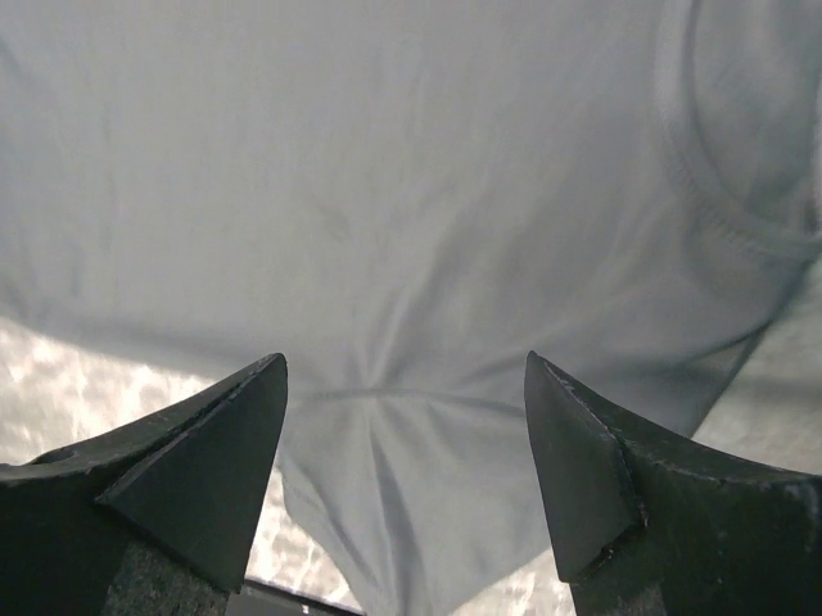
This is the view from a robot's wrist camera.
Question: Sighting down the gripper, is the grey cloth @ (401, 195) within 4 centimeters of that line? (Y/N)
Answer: Y

